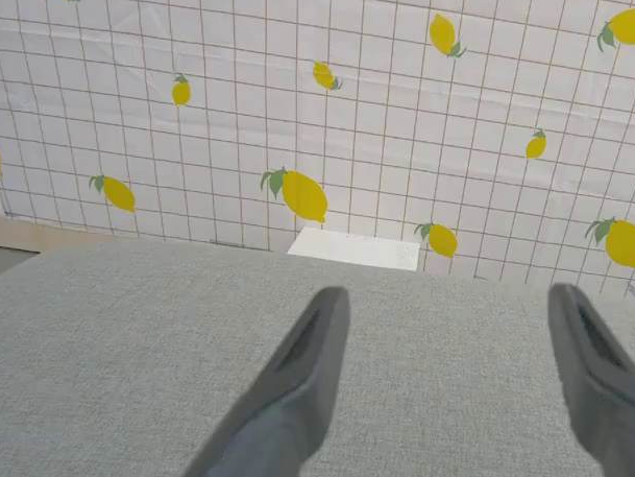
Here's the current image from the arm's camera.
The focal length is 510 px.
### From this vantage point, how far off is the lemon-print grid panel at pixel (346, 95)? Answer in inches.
32.9 inches from the camera.

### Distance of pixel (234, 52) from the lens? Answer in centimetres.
Close to 84.9 centimetres.

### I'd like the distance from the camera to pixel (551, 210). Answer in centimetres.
Close to 83.5 centimetres.

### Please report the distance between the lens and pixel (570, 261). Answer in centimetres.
Looks like 86.4 centimetres.

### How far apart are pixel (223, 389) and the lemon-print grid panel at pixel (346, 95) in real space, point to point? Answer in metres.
~0.644 metres

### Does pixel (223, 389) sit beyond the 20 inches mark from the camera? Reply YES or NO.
NO.

